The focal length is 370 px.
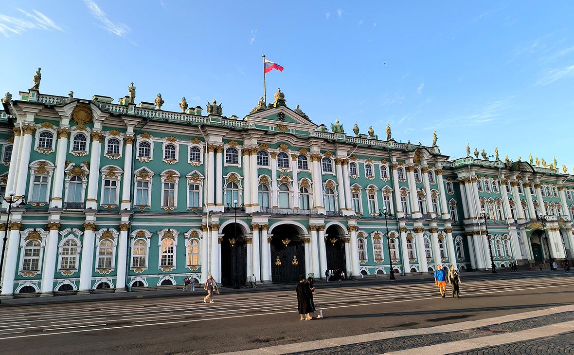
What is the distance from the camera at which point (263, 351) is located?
29.3 feet

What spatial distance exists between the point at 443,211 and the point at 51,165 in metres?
48.1

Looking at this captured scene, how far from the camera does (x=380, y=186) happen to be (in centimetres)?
4872

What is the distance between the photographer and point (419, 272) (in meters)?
47.7

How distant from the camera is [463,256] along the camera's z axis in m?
55.9

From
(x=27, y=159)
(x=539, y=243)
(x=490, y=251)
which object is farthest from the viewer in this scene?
(x=539, y=243)

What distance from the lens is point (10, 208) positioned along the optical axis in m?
26.8

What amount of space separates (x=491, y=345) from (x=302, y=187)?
34293 mm

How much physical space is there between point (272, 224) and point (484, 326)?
28854mm

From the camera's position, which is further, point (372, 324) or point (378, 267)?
point (378, 267)

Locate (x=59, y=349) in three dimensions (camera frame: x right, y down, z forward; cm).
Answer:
(-597, 452, 977)

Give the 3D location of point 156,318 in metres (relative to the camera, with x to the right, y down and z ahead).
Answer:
(-5.33, 5.76, 15.21)

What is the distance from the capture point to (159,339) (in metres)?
10.9

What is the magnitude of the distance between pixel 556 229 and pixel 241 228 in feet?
177

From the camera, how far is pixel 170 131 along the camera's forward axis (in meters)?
38.0

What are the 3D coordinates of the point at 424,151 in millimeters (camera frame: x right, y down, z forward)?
(19302, -3677, 52125)

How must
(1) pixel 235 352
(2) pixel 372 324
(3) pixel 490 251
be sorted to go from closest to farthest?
(1) pixel 235 352 < (2) pixel 372 324 < (3) pixel 490 251

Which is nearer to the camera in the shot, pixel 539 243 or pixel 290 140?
pixel 290 140

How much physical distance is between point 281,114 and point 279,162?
592cm

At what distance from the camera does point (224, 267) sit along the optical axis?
40469 millimetres

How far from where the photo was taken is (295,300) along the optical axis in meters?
21.6

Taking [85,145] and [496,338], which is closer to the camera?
[496,338]

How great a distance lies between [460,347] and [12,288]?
3290 centimetres
